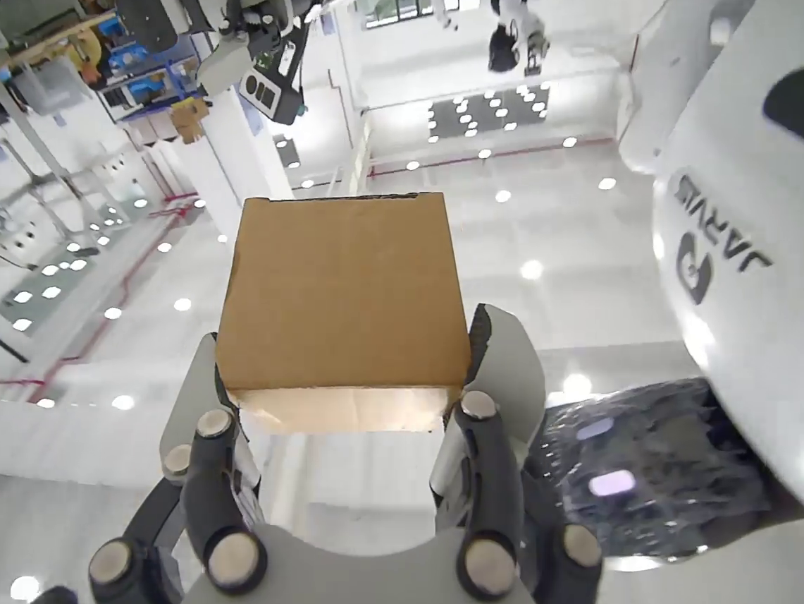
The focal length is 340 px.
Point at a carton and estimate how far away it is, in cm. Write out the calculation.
Pixel: (340, 290)
Opposite edges: (221, 319), (463, 310)
Size in pixels = √((463 - 221)² + (319 - 310)²) = 242 px
Actual size ≈ 7.6 cm
Distance from the camera = focal length × actual size / size in pixels = 340 × 7.6 / 242 = 10.7 cm
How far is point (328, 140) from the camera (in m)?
6.20
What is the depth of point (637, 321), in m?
3.58
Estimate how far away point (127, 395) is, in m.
3.91
